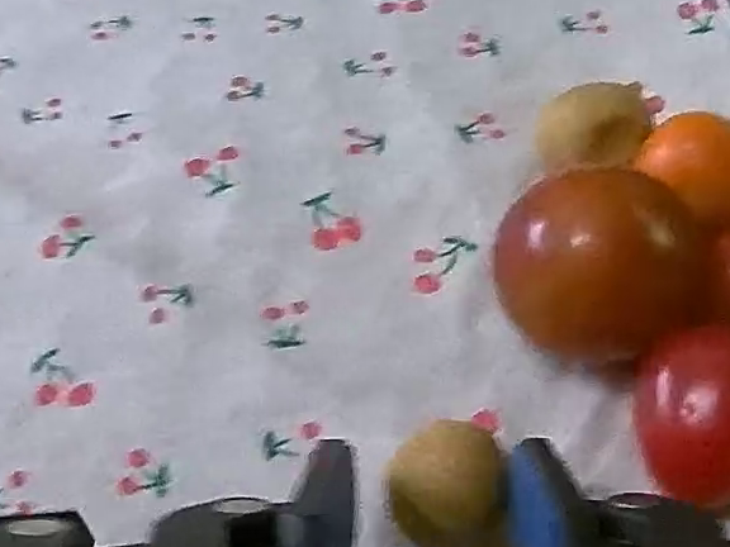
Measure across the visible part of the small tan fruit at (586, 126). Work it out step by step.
Real size ≈ 2.8 cm
Edges: (535, 131), (650, 120)
Apparent size = √((650 - 535)² + (131 - 120)²) = 116 px
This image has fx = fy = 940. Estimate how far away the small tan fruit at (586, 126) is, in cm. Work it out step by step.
Depth = focal length · real size / apparent size = 940 · 2.8 / 116 = 22.7 cm
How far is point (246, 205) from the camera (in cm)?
23.4
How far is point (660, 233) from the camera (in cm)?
18.1
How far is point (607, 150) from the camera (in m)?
0.22
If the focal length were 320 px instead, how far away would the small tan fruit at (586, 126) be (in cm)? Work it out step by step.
Depth = focal length · real size / apparent size = 320 · 2.8 / 116 = 7.7 cm
